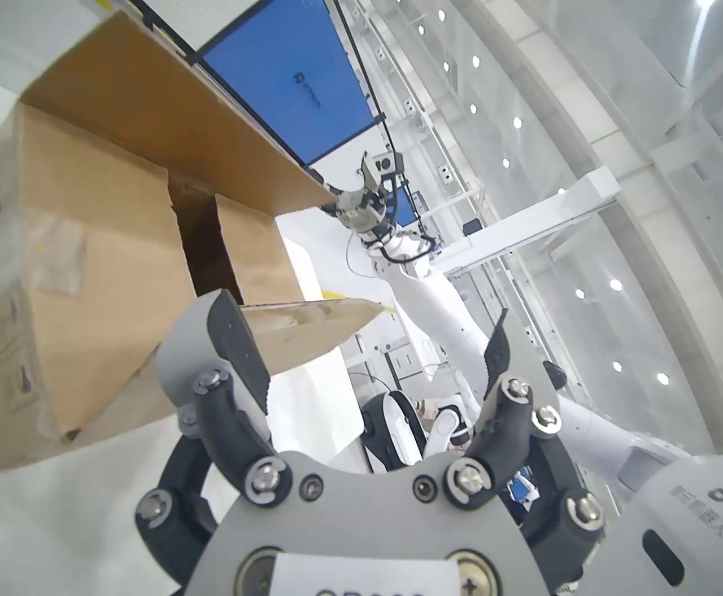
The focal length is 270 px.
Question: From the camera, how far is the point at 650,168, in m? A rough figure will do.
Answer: That's 4.60 m.

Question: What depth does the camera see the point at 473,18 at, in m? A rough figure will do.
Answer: Somewhere near 5.59 m.

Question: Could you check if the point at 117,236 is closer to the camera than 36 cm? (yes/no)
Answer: Yes.

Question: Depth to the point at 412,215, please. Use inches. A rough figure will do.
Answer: I'd say 215 in.

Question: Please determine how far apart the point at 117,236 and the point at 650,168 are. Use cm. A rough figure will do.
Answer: roughly 744 cm

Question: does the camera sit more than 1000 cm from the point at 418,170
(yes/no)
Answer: No.

